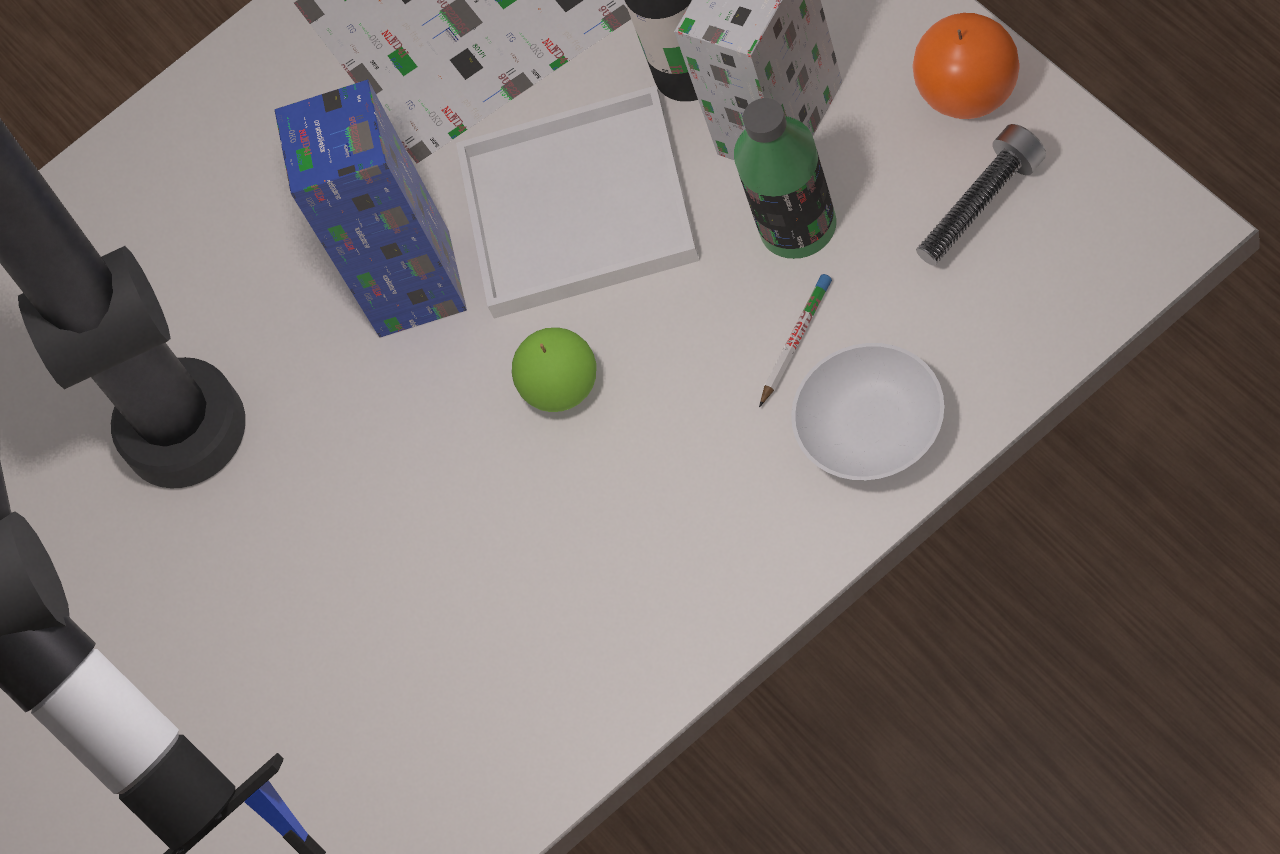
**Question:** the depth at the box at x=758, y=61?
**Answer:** 2.03m

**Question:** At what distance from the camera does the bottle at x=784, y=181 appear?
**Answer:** 2.03m

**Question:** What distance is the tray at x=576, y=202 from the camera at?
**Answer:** 2.19m

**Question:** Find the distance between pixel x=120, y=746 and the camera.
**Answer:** 1.68m

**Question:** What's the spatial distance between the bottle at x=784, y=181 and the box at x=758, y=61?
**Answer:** 0.09m

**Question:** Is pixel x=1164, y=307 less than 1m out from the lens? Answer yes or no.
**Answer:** No

